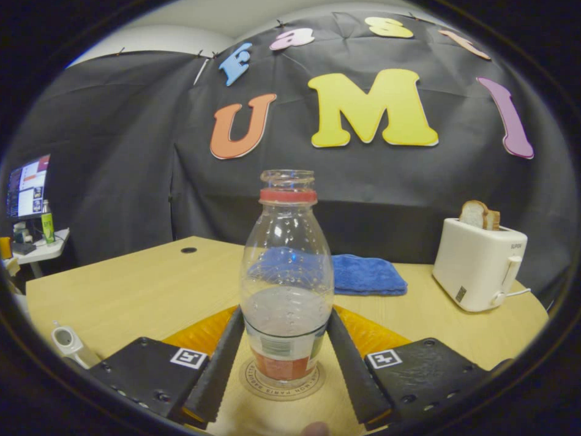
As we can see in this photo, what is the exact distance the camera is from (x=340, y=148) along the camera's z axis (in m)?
0.551

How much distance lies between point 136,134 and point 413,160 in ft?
3.651

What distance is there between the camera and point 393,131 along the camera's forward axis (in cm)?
46.9

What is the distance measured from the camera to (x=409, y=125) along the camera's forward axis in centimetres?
44.4

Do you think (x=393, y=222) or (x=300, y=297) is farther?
(x=393, y=222)

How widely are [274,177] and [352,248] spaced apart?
509 millimetres

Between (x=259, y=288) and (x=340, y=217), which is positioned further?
(x=340, y=217)

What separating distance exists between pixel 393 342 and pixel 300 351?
0.201ft

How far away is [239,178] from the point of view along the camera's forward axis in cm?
70.5

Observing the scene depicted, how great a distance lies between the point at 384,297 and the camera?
31.4 centimetres

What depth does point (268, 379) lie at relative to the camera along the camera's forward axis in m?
0.123

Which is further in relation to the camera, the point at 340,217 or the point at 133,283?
the point at 340,217

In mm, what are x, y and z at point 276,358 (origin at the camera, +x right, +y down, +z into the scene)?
(-9, 109, 106)

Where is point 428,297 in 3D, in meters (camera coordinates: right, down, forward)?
(0.268, 0.164, 0.290)

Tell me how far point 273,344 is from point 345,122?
0.629m

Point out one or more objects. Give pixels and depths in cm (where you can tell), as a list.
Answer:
- white toaster [479, 263]
- folded blue cloth [368, 275]
- wooden table [151, 291]: 29.2 cm
- round brown coaster [283, 394]

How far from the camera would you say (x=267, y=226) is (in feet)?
0.356

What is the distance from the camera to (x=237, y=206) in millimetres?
716
